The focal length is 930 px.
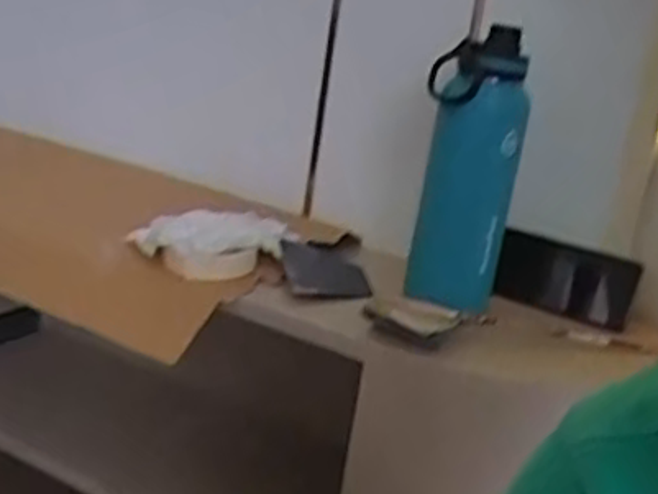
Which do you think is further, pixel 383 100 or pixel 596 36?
pixel 383 100

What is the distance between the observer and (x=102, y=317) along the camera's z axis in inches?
35.82

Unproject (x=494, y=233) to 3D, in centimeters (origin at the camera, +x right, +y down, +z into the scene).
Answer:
(16.8, -1.3, 94.8)

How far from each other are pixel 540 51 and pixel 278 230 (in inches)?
14.01

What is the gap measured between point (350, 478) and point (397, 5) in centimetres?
68.8

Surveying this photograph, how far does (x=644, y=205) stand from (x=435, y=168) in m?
0.254

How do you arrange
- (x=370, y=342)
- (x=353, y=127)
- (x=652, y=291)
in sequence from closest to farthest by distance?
(x=370, y=342) → (x=652, y=291) → (x=353, y=127)

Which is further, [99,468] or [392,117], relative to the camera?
[392,117]

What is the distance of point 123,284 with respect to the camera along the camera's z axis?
90.8cm

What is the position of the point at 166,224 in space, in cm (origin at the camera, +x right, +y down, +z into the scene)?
(-17.3, -2.4, 98.6)

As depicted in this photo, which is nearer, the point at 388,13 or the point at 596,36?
the point at 596,36

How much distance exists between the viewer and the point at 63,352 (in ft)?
2.975

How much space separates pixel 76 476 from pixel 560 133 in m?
0.636

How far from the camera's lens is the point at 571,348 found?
3.001 ft

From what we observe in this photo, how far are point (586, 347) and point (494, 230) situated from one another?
0.146 meters

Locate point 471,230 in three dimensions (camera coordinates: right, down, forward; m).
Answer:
(0.143, -0.016, 0.933)

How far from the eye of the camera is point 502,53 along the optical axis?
92.4cm

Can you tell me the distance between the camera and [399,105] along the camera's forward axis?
52.31 inches

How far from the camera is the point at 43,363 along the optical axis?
92.8 centimetres

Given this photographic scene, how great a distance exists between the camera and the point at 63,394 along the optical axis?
0.923m

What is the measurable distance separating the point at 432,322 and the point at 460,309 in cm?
4.1

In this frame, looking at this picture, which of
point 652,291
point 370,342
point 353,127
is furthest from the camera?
point 353,127

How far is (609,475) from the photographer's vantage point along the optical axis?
0.216 metres
